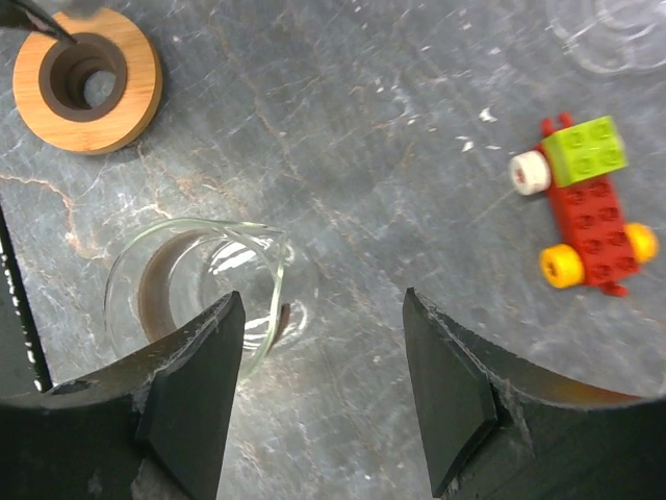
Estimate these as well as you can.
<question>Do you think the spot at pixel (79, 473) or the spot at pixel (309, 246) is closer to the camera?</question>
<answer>the spot at pixel (79, 473)</answer>
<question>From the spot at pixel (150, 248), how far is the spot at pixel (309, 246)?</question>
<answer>113 millimetres</answer>
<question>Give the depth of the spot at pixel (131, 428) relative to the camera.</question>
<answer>65 millimetres</answer>
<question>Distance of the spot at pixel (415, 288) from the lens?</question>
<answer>308 millimetres</answer>
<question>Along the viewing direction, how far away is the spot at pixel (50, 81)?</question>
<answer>300 millimetres</answer>
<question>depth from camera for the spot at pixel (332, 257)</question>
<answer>311 millimetres</answer>
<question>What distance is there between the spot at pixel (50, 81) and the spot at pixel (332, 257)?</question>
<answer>225 millimetres</answer>
